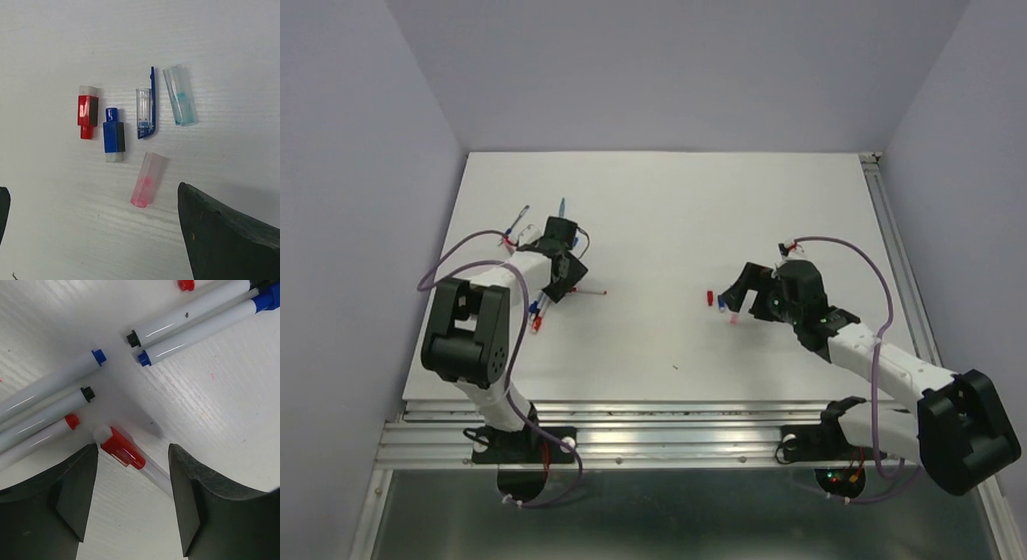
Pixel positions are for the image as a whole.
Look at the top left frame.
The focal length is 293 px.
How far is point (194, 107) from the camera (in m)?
0.190
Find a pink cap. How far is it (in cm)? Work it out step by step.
Position in the image: (148, 179)
Edges: (140, 207), (158, 154)
Span in pixels = √((158 − 140)² + (207 − 154)²) = 56 px
Real span ≈ 3.9 cm
Distance from the camera = focal length × real span / span in pixels = 293 × 3.9 / 56 = 20.4 cm
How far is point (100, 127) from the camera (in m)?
0.227
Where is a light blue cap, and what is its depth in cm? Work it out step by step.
Position in the image: (179, 105)
Edges: (174, 66), (187, 125)
Span in pixels = √((187 − 174)² + (125 − 66)²) = 60 px
Real span ≈ 3.9 cm
Distance from the camera = focal length × real span / span in pixels = 293 × 3.9 / 60 = 19.0 cm
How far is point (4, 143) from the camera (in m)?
0.284
